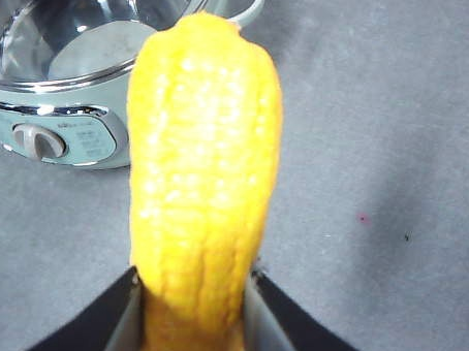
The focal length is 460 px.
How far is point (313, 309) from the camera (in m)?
0.368
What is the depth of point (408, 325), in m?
0.356
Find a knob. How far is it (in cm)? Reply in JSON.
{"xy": [39, 142], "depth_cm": 35.9}
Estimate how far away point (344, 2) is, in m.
0.492
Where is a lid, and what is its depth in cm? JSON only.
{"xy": [35, 25], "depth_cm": 45.8}
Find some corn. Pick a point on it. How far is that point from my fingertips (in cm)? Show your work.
Where the fingertips would meet: pixel (197, 278), depth ~ 13.4 cm
Corn: pixel (205, 96), depth ~ 10.6 cm
Ahead = object depth - fingertip depth = 10.6 - 13.4 = -2.8 cm
Right of the fingertips ~ 0.2 cm
Down from the fingertips ~ -4.7 cm
Distance = sqrt(ahead**2 + right**2 + down**2) = sqrt((-2.8)**2 + 0.2**2 + (-4.7)**2) = 5.5 cm
